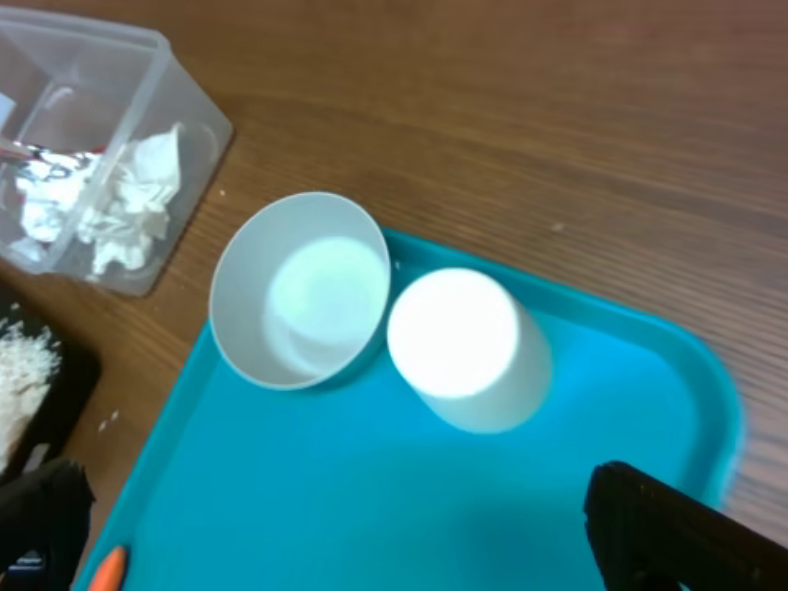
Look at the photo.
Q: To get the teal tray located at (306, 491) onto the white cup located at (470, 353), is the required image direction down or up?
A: up
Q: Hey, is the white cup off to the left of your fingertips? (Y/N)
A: N
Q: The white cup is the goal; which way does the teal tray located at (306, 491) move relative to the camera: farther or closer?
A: closer
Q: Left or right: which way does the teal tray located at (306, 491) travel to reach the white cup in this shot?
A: right
